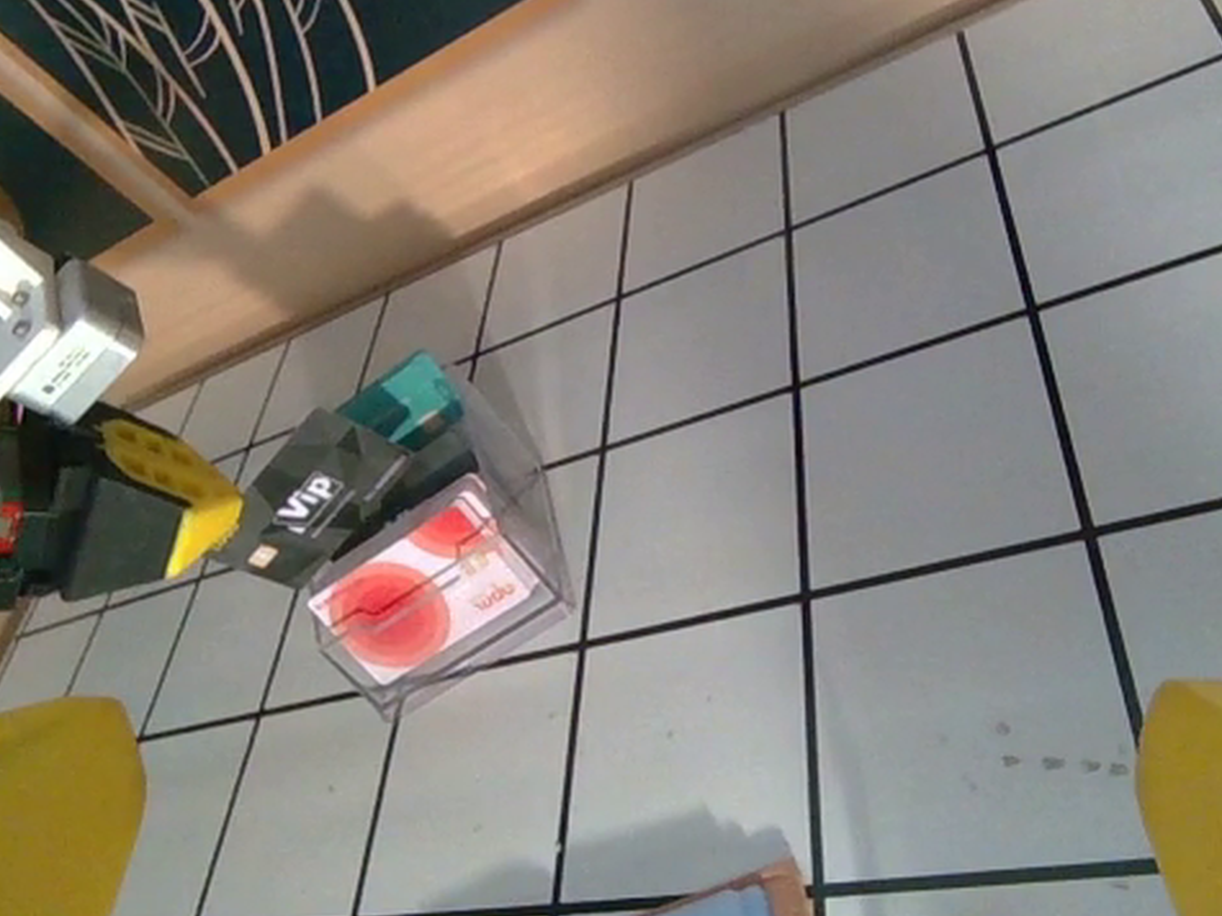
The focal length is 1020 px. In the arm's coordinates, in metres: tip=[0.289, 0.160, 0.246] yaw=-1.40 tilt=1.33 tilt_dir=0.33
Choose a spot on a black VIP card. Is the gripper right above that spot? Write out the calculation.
Black VIP card: at (315, 492)
Spot straight below the gripper: below the picture
Offset right in the picture ~ -0.239 m
Offset up in the picture ~ 0.235 m
Picture right, in the arm's axes = (cos(yaw), sin(yaw)) = (cos(-1.40), sin(-1.40)) = (0.170, -0.985)
Picture up, in the arm's axes = (-sin(yaw), cos(yaw)) = (0.985, 0.170)
Move = offset right * picture right + offset up * picture up = -0.239 * (0.170, -0.985) + 0.235 * (0.985, 0.170) = (0.191, 0.275) m
Target = tip + move = (0.289, 0.160) + (0.191, 0.275) = (0.480, 0.435) m
Length of the move = sqrt(0.191**2 + 0.275**2) = 0.335 m
Lined up (within 0.02 m)? 0.335 >= 0.02, so no
